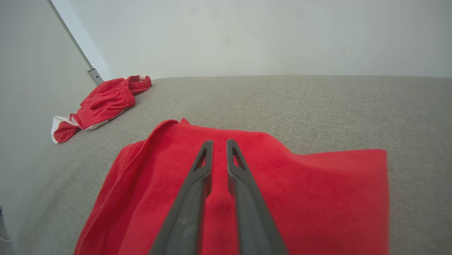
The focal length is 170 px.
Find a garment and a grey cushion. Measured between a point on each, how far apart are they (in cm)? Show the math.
Garment: pixel (110, 98), depth ≈ 36.4 cm
Grey cushion: pixel (325, 113), depth ≈ 20.8 cm
Offset in the image plane ≈ 36.9 cm
Depth offset = 36.4 − 20.8 = 15.6 cm
Total distance = √(offset in the image plane² + depth offset²) = √(36.9² + 15.6²) = 40.1 cm
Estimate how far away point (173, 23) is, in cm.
57.9
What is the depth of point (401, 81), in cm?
24.0
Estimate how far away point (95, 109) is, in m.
0.375
